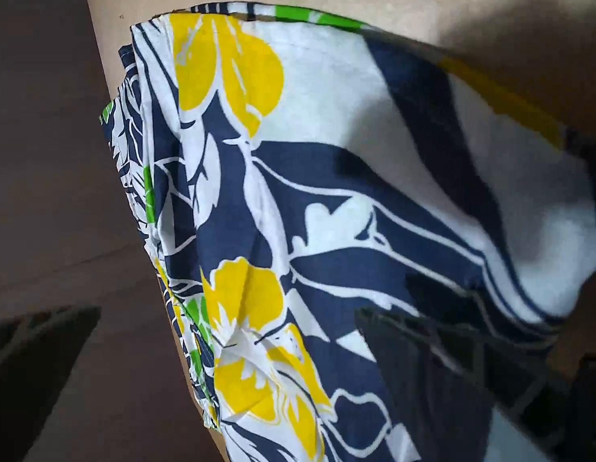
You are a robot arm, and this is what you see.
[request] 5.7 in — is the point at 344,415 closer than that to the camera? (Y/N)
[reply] N
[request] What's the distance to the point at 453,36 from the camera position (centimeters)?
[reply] About 9.3 cm
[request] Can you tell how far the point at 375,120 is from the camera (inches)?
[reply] About 4.4 in
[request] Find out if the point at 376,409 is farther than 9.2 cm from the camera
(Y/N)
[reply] Y
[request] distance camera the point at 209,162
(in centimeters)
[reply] About 21.0 cm
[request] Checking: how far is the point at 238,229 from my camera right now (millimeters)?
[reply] About 216 mm
